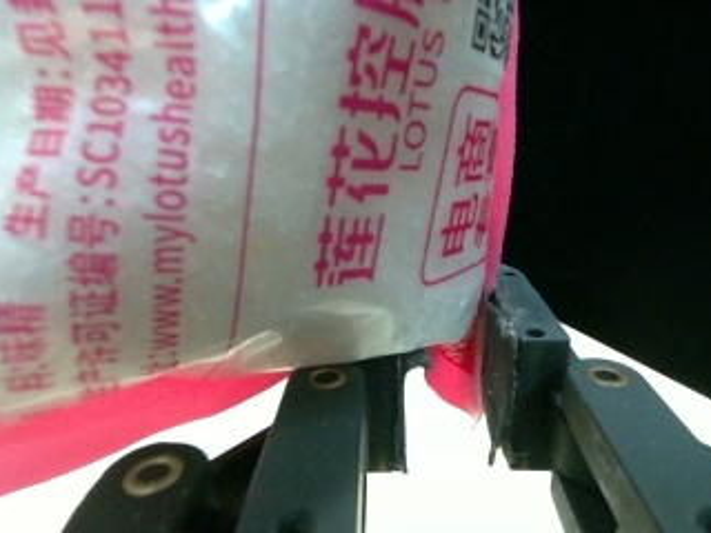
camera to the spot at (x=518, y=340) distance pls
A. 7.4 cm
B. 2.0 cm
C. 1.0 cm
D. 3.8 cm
A.

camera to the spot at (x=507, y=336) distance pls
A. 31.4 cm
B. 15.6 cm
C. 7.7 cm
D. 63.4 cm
C.

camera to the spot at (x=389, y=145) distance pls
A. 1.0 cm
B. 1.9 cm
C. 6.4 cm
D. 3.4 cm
C.

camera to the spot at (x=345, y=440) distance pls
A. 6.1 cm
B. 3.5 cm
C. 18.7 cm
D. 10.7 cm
A.

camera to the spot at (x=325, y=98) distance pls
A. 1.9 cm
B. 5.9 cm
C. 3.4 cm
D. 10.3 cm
B.

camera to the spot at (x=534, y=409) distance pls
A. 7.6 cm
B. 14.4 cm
A.

